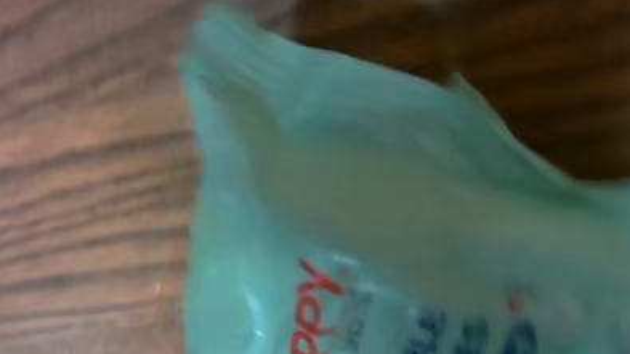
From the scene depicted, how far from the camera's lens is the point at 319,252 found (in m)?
0.075

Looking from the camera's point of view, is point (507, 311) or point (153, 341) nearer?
point (507, 311)

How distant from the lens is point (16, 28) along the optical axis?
11.2cm

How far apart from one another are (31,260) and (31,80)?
0.168 feet

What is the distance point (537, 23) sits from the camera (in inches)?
3.27

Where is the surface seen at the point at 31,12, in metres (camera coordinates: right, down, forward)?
(-0.054, -0.032, 0.109)

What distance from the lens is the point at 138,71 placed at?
0.108 m

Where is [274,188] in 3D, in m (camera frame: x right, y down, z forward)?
(-0.006, 0.002, 0.081)

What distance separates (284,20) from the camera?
9.5 centimetres

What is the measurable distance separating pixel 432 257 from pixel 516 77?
0.123 feet

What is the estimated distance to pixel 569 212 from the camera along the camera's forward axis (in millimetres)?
79

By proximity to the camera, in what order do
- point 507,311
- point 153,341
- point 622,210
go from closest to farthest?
point 507,311, point 622,210, point 153,341

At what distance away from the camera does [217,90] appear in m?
0.092

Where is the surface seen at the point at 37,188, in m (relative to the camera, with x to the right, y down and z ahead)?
(-0.064, 0.003, 0.130)

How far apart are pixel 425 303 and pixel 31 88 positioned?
0.095 metres

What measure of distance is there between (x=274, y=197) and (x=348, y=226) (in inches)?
0.49

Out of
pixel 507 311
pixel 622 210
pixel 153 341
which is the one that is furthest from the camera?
pixel 153 341

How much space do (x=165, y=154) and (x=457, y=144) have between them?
0.208ft

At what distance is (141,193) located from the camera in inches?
4.81

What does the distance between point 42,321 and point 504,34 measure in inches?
5.63

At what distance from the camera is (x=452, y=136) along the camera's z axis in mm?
85

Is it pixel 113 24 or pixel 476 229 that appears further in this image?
pixel 113 24

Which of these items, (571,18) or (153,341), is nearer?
(571,18)
